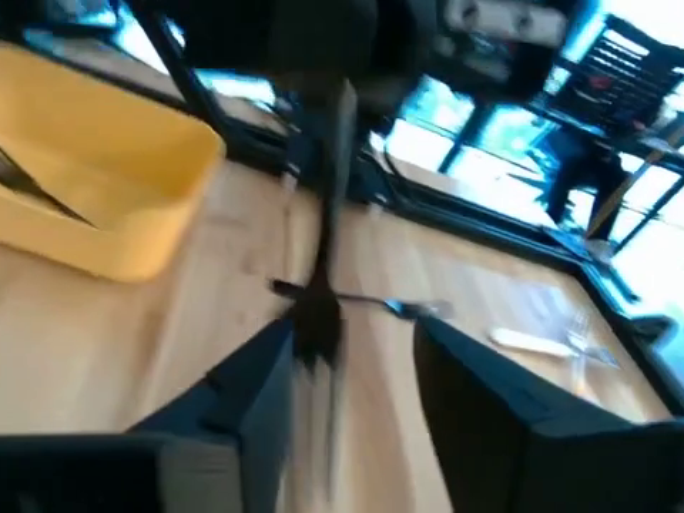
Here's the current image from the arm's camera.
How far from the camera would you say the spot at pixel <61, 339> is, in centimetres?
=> 26.9 centimetres
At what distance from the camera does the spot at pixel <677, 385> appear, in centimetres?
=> 50.7 centimetres
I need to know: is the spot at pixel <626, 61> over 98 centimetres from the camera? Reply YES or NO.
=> YES
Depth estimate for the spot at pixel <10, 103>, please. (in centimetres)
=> 35.9 centimetres
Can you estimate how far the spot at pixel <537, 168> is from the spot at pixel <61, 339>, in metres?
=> 3.467 metres
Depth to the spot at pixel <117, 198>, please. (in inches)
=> 15.1 inches
